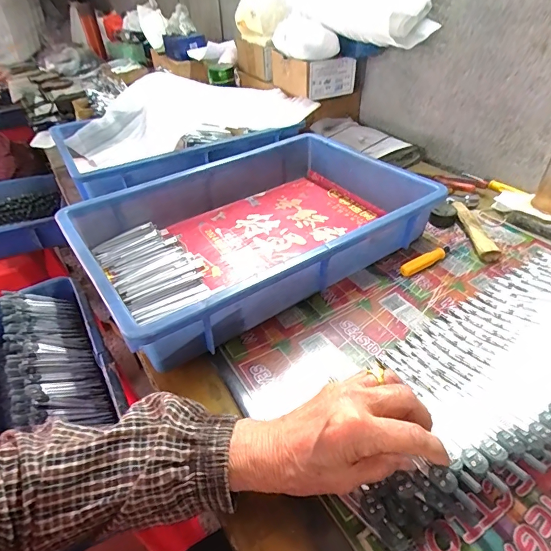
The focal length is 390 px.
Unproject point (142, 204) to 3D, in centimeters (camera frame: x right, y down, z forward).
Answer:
(-19.1, -10.2, 56.0)

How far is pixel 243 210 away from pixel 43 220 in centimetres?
47.6

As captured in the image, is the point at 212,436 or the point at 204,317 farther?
the point at 204,317

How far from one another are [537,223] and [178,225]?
520 millimetres

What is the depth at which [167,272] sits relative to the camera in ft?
1.559

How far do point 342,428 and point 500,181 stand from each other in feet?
1.924

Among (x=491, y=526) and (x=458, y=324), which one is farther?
(x=458, y=324)

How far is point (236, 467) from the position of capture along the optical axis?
0.263m

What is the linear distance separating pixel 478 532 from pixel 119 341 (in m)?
1.196

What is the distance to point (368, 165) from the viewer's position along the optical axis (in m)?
0.591

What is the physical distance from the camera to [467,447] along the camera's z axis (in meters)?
0.287

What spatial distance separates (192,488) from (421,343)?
26.1cm

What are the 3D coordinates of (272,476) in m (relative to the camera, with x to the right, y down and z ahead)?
(-0.002, 0.133, 0.257)

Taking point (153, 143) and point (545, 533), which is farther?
point (153, 143)

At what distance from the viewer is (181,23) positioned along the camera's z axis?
1.040 meters

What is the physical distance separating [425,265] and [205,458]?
1.186 feet

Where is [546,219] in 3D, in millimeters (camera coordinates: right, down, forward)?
(378, -78, 544)

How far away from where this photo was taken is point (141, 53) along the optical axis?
1297 millimetres

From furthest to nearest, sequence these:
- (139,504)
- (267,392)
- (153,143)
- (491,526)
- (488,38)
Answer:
1. (153,143)
2. (488,38)
3. (267,392)
4. (491,526)
5. (139,504)

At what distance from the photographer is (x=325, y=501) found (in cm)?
28.6

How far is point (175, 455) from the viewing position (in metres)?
0.258

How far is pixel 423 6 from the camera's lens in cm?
58.4

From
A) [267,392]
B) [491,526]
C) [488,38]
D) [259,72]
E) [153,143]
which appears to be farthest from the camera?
[259,72]
